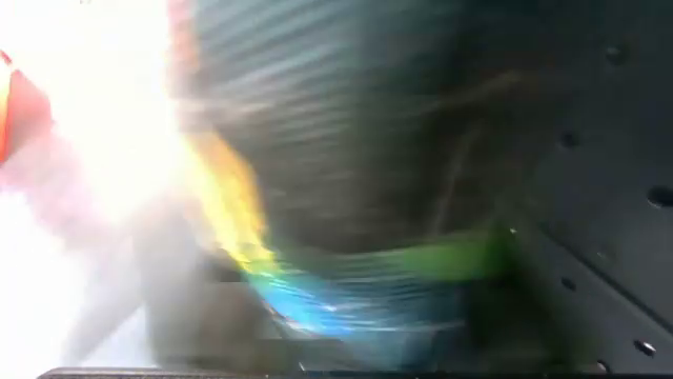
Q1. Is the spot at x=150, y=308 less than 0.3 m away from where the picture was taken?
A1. Yes

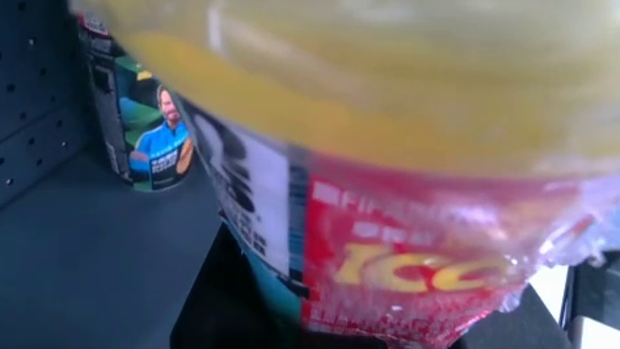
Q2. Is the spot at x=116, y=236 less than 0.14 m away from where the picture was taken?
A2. No

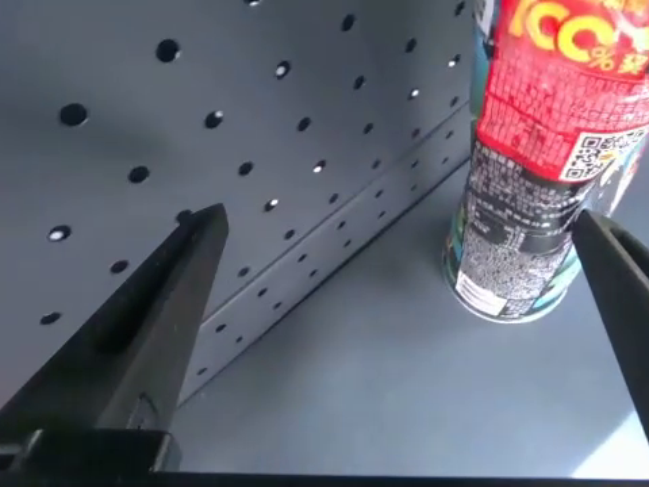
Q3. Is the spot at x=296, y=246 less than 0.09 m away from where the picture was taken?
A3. No

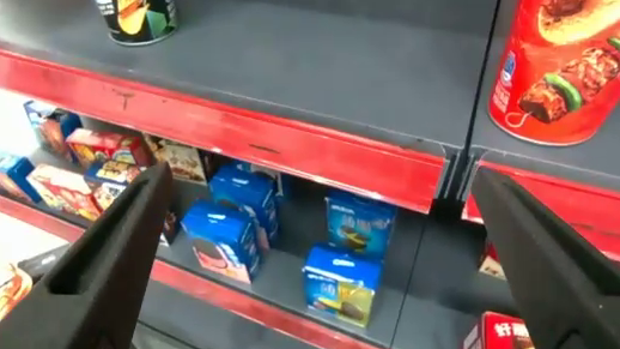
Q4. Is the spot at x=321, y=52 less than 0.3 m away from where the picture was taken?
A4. No

